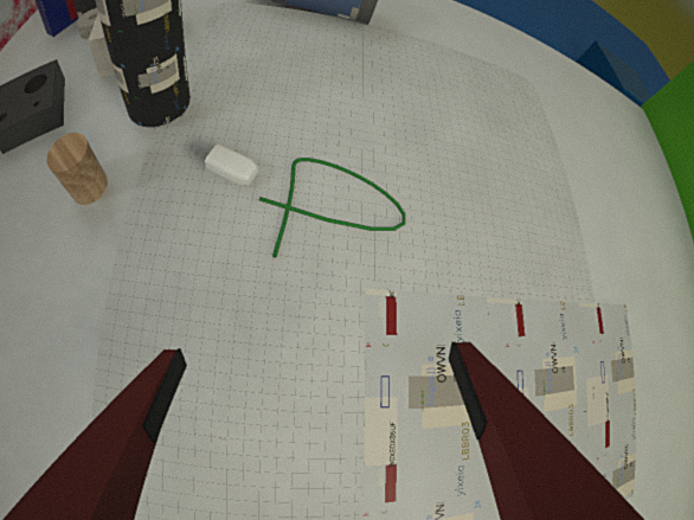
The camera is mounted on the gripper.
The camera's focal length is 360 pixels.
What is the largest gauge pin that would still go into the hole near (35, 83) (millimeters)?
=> 24 mm
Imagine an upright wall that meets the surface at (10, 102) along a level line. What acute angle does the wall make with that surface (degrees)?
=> 90 deg
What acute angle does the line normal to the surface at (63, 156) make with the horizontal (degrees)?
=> 90 deg
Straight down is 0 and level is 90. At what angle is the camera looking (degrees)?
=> 25 deg
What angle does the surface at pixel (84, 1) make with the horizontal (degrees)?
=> 90 deg
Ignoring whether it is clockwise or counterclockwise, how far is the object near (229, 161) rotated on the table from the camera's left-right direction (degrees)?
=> 24 deg
